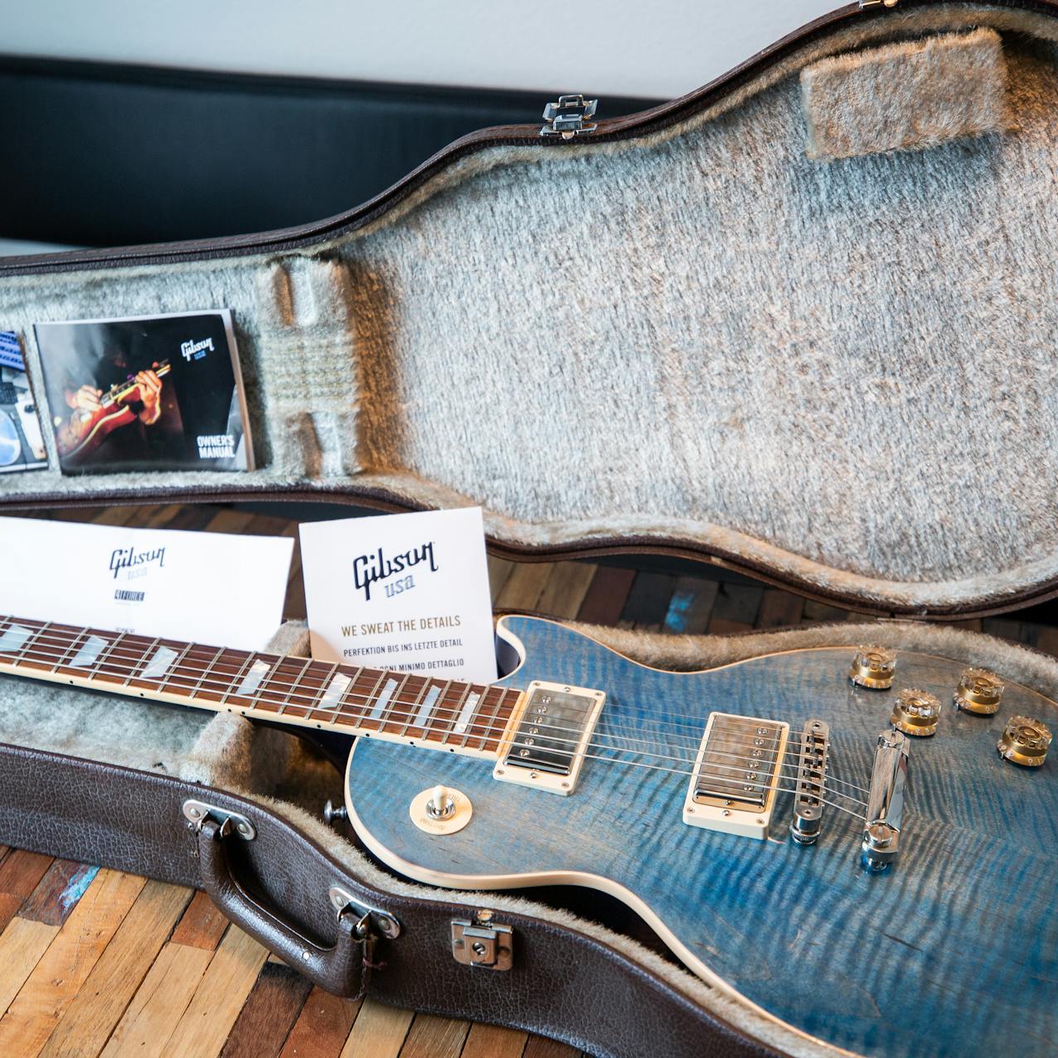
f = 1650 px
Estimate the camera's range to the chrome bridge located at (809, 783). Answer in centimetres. 95.2 centimetres.
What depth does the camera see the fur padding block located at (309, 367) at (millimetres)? 1146 millimetres.
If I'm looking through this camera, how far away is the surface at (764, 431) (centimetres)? 108.7 centimetres.
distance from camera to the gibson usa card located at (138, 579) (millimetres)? 1151 millimetres.
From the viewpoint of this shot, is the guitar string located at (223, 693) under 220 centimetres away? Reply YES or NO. YES.
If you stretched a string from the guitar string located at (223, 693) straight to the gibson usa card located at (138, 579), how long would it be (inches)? 5.3 inches.
